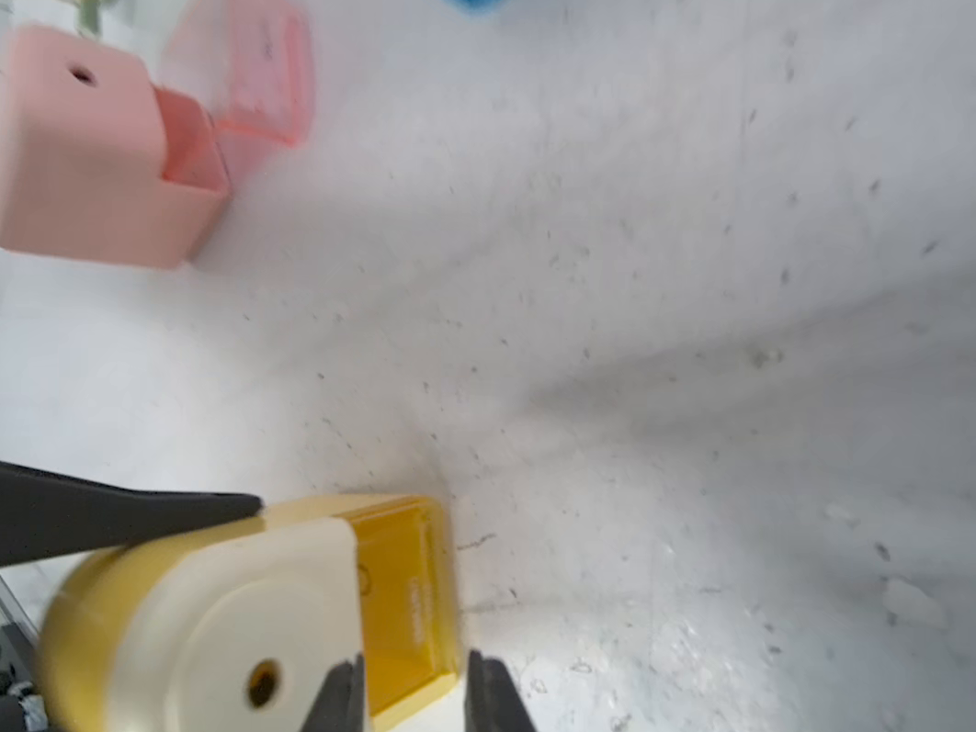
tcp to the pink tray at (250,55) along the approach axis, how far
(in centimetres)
16.3

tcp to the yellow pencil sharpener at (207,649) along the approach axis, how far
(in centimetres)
1.5

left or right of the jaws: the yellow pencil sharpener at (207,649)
left

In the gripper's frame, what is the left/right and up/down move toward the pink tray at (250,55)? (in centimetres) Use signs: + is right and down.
[-5.8, -7.5]

